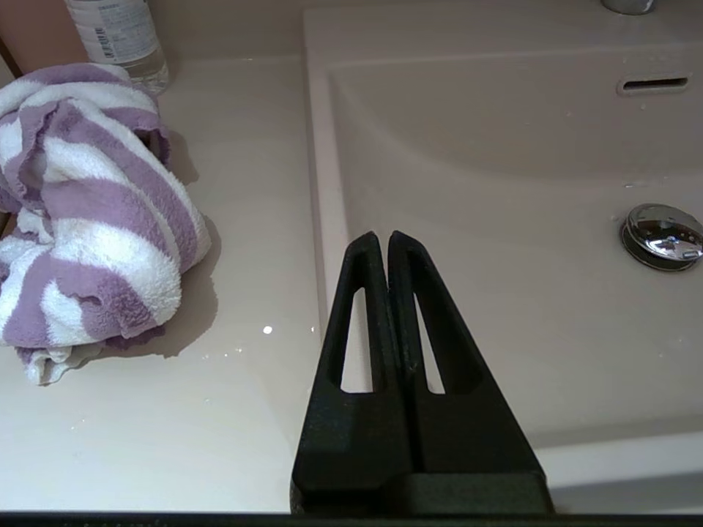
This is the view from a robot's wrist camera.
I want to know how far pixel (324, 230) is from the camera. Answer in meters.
Pixel (324, 230) sits about 0.275 m away.
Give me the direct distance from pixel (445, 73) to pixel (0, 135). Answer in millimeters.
Looks like 334 mm.
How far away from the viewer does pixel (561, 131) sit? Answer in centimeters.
It's about 44.1 cm away.
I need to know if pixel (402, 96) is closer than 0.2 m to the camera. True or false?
false
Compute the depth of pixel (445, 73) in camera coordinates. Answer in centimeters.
About 41.8 cm from the camera.
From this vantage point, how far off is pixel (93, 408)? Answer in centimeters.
Maybe 25.7 cm.
